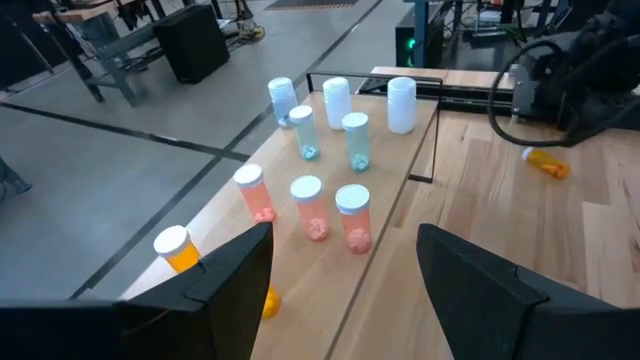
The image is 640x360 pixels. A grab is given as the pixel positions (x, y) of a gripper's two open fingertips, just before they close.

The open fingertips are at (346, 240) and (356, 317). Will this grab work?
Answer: No

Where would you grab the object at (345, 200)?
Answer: [[328, 225], [384, 216]]

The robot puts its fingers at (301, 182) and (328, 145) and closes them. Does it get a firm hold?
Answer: No

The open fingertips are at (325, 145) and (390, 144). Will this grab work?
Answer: Yes

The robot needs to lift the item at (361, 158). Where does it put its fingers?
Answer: [[335, 146], [379, 140]]

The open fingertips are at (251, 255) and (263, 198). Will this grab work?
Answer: No

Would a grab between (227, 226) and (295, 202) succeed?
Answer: No

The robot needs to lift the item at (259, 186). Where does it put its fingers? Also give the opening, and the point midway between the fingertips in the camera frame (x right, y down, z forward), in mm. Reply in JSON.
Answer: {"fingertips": [[233, 205], [279, 185]], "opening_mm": 48, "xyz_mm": [-63, 13, 315]}

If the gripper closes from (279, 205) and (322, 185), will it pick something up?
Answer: No

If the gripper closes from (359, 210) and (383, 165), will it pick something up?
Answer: No

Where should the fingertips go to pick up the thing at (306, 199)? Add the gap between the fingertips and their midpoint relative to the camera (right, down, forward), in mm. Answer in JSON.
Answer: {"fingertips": [[282, 237], [340, 187]], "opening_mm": 73, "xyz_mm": [-8, 25, 288]}

